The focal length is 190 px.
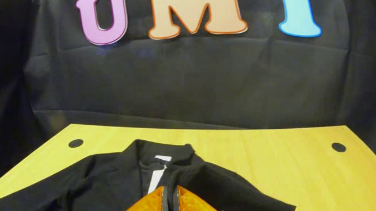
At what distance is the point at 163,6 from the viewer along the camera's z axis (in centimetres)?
61.5

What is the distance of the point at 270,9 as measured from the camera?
0.541 metres

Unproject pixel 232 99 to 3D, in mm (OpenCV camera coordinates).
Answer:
(168, -30, 693)

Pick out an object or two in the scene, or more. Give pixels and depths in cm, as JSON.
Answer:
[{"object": "jacket", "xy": [78, 198], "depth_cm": 29.4}, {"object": "booth wall", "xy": [204, 83], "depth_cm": 69.7}, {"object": "table", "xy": [320, 174], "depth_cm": 33.2}]

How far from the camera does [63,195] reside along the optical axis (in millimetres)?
281

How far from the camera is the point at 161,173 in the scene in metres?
0.391

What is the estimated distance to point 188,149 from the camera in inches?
18.29

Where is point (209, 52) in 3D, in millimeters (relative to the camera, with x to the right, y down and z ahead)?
(81, -216, 652)

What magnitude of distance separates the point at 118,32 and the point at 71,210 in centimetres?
71.6

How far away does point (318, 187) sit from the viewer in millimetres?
295

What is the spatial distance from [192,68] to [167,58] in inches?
4.01

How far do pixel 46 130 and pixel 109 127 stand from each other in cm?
67.3

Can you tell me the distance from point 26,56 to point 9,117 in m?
0.423

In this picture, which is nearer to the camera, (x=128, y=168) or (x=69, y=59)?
(x=128, y=168)

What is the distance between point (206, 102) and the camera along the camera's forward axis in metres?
0.721

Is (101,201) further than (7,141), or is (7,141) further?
(7,141)

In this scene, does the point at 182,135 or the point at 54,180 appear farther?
the point at 182,135

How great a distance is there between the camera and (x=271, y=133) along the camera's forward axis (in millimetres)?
550
